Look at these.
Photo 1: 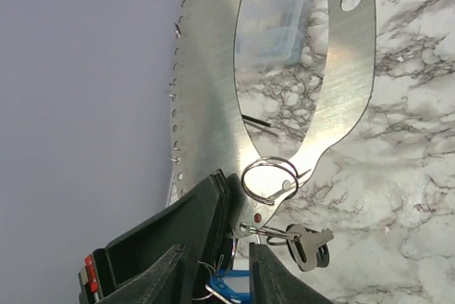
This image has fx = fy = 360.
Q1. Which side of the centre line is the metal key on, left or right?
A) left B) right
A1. B

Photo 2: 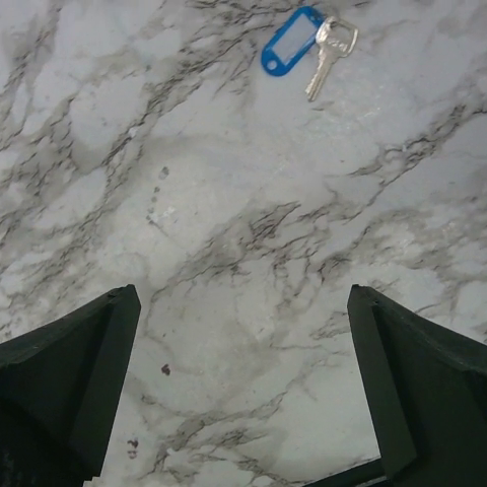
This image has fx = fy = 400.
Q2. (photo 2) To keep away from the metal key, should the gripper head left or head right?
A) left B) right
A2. A

